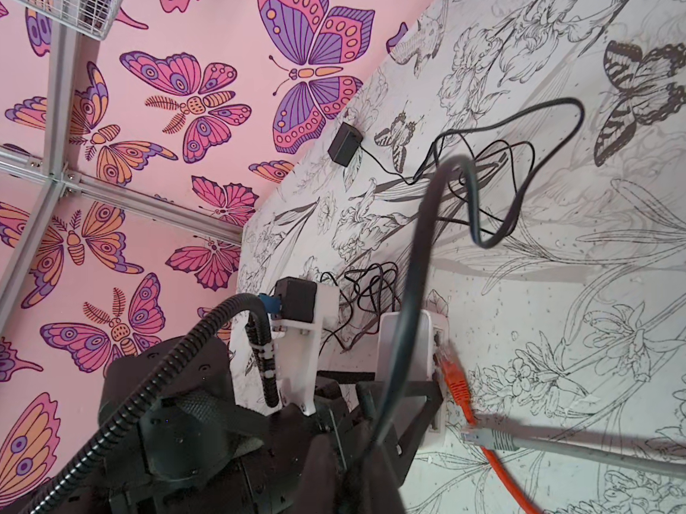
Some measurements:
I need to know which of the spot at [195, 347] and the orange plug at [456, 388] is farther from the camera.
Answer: the orange plug at [456, 388]
